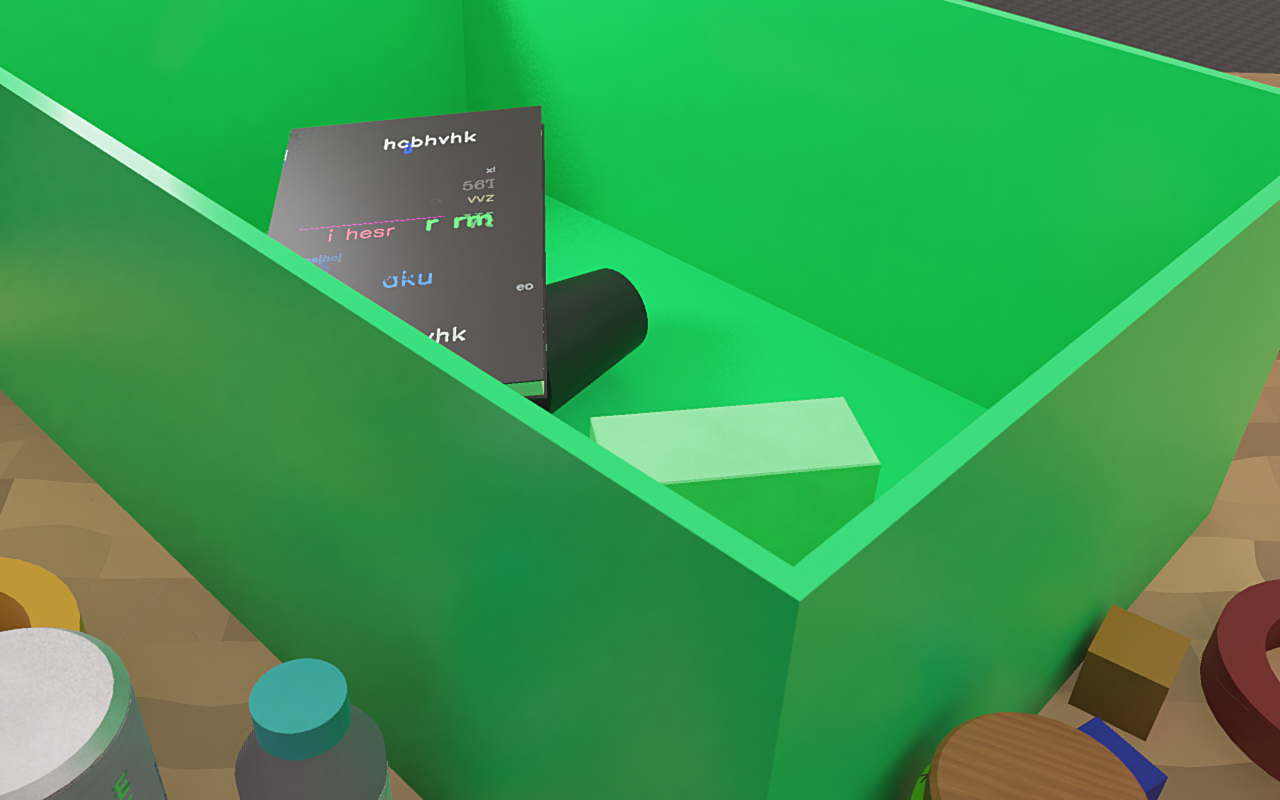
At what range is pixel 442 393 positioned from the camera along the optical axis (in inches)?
12.66

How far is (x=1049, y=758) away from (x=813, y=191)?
1.377ft

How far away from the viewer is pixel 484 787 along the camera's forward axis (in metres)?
0.414

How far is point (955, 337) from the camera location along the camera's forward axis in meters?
0.681

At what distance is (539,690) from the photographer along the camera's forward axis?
35.4 cm

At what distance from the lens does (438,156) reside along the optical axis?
26.89 inches

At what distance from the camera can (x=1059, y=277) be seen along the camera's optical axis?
2.030 ft

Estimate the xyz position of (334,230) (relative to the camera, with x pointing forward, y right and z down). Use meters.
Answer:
(0.646, -0.167, -0.093)

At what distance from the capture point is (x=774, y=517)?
1.724 ft

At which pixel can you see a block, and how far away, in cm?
(1128, 671), 48.7 cm

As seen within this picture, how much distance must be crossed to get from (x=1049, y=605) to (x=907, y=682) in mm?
119

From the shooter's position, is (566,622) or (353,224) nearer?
(566,622)

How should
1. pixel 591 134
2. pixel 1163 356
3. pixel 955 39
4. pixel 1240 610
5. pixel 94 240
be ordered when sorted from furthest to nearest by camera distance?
pixel 591 134 > pixel 955 39 > pixel 1240 610 > pixel 94 240 > pixel 1163 356

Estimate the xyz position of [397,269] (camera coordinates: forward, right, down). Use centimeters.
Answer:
(62.2, -12.8, -6.9)

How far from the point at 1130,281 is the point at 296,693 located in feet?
1.455

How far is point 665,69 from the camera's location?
29.61 inches

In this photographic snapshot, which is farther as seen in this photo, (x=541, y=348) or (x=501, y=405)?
(x=541, y=348)

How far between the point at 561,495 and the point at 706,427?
0.239m
